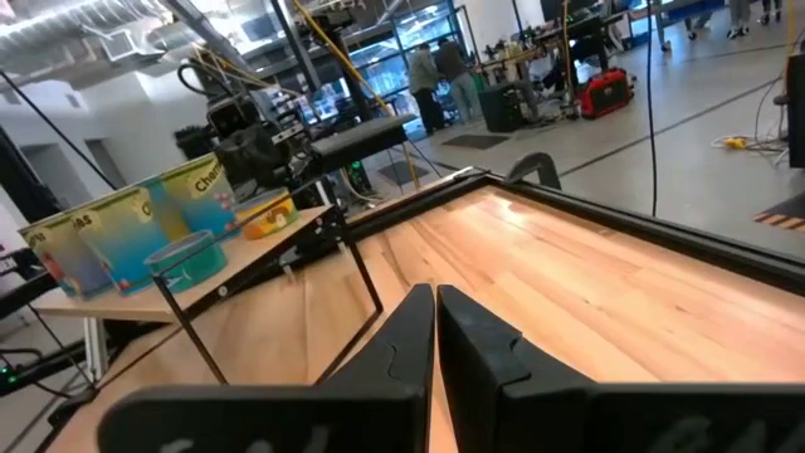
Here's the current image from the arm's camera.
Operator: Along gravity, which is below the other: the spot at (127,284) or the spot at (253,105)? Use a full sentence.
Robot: Of the spot at (127,284) and the spot at (253,105), the spot at (127,284) is lower.
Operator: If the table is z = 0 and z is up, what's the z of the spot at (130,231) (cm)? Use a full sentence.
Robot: The spot at (130,231) is 20.5 centimeters above the table.
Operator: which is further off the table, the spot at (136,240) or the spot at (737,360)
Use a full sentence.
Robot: The one that's higher is the spot at (136,240).
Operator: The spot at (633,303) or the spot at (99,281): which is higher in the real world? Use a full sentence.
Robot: Of the spot at (633,303) and the spot at (99,281), the spot at (99,281) is higher.
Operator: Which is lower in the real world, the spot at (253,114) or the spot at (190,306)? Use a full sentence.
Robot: The one that's lower is the spot at (190,306).
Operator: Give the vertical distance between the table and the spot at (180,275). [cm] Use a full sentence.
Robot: The spot at (180,275) is 16.1 centimeters above the table.
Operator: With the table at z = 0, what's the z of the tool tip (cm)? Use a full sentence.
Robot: The tool tip's height over the table is 19.1 centimeters.
